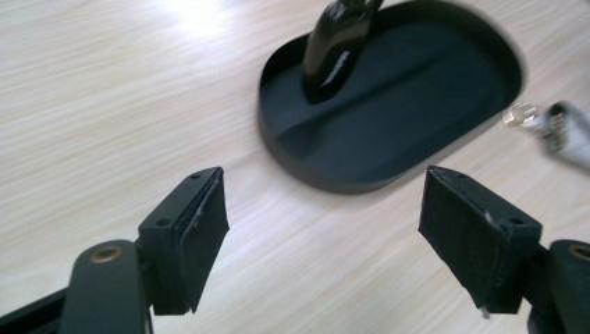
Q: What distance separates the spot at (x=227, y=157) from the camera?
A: 245 mm.
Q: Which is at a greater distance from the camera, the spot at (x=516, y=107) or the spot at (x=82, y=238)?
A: The spot at (x=516, y=107).
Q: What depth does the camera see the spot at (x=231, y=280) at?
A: 207 mm.
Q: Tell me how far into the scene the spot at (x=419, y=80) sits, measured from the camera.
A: 314 mm.
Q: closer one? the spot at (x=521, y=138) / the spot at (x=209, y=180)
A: The spot at (x=209, y=180).
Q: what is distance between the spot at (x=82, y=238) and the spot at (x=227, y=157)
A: 113 mm.
